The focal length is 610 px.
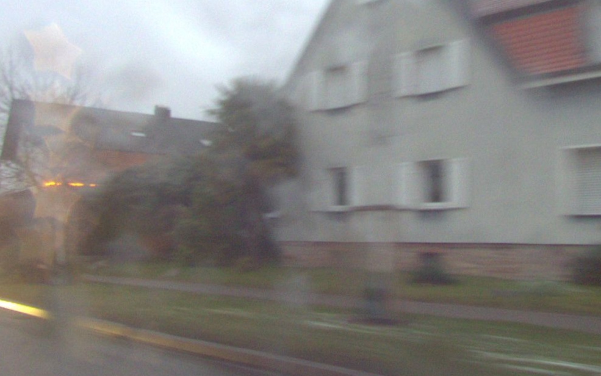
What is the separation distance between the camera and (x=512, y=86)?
13963mm

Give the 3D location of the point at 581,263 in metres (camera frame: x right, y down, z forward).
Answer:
(5.85, 1.53, 12.34)

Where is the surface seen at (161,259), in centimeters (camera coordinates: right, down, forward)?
(-522, 263, 2325)

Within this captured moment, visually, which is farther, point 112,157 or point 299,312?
point 112,157

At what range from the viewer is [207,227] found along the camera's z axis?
1917cm

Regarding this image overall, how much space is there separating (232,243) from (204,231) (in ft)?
3.27

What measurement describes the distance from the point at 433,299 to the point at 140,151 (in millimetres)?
36636

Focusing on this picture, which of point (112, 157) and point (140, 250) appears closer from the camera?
point (140, 250)

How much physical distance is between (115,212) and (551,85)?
16546 mm

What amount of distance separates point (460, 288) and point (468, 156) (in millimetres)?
3423

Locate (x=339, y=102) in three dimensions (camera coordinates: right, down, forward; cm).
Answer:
(113, -238, 1755)

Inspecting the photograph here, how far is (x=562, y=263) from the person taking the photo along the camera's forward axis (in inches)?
512

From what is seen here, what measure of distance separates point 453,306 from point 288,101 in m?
9.41

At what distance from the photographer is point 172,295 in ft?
44.1

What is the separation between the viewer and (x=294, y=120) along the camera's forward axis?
18.2 metres

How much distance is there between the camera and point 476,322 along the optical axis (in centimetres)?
886

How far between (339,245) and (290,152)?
2.93 meters

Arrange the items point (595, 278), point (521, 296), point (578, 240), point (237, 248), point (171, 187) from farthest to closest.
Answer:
point (171, 187), point (237, 248), point (578, 240), point (595, 278), point (521, 296)

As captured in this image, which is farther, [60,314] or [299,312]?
[60,314]

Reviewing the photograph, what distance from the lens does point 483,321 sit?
30.0 feet

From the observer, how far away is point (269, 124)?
673 inches

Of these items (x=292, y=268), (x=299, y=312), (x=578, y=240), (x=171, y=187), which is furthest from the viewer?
(x=171, y=187)

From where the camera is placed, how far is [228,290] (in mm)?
14968
